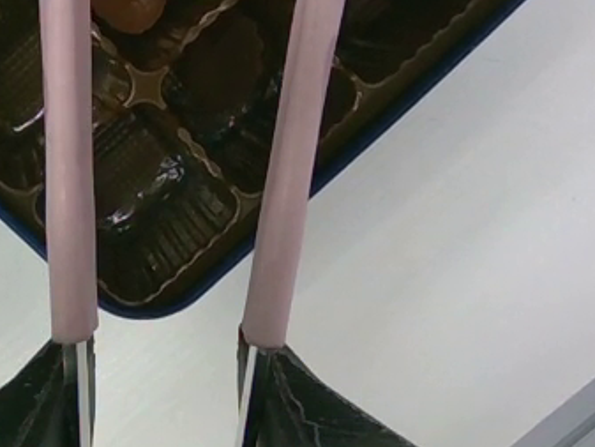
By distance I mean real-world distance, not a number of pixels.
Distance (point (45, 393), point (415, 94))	14 cm
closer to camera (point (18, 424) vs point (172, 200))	point (18, 424)
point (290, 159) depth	12 cm
